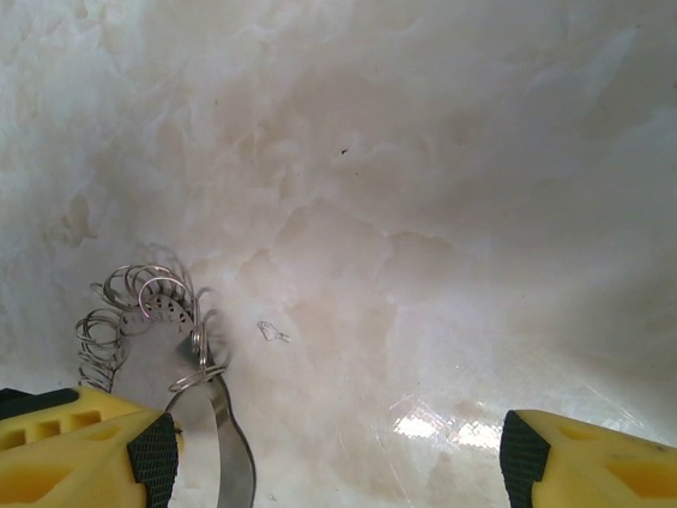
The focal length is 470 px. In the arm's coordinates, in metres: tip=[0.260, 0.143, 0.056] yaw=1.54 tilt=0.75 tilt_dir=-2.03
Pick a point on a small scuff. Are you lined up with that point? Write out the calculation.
Small scuff: at (271, 333)
Spot straight below the gripper: (450, 363)
Gap right in the picture ~ -0.072 m
Gap up in the picture ~ -0.006 m (measured parallel to the ground, though from here the point appears above the landing spot)
Picture right, in the arm's axes = (cos(yaw), sin(yaw)) = (cos(1.54), sin(1.54)) = (0.031, 1.000)
Picture up, in the arm's axes = (-sin(yaw), cos(yaw)) = (-1.000, 0.031)
Move = gap right * picture right + gap up * picture up = -0.072 * (0.031, 1.000) + (-0.006) * (-1.000, 0.031) = (0.004, -0.072) m
New position = tip + move = (0.260, 0.143) + (0.004, -0.072) = (0.264, 0.071) m
Length of the move = sqrt(0.004**2 + (-0.072)**2) = 0.072 m
Lined up (within 0.02 m)? 0.072 >= 0.02, so no
